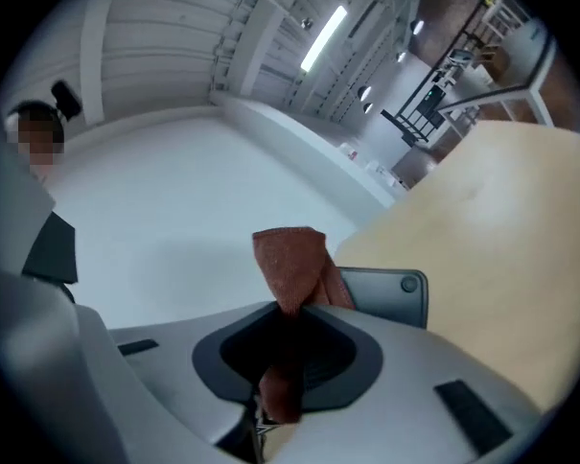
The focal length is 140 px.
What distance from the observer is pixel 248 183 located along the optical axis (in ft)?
3.047

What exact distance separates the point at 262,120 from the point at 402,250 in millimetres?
1557

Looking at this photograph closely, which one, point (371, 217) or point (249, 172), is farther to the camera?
point (371, 217)

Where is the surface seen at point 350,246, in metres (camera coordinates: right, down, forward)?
(0.336, 0.084, 0.765)

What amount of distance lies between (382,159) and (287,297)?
6.227m

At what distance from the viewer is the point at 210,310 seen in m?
0.473

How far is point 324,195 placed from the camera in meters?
1.278

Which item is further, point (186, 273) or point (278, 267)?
point (186, 273)

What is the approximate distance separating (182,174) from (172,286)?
2.161 ft

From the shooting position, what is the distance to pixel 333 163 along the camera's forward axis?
1.144m

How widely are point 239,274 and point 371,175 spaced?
1818 millimetres

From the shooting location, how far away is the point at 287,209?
94.6 cm

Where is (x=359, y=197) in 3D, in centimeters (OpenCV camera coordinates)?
(61.5, -31.0, 118.5)

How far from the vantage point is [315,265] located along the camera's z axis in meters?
0.104

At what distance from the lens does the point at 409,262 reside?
0.327 metres

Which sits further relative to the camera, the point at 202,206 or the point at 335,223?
the point at 335,223

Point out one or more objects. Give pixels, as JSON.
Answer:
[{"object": "calculator", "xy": [384, 296]}]

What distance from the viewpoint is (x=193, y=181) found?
745mm
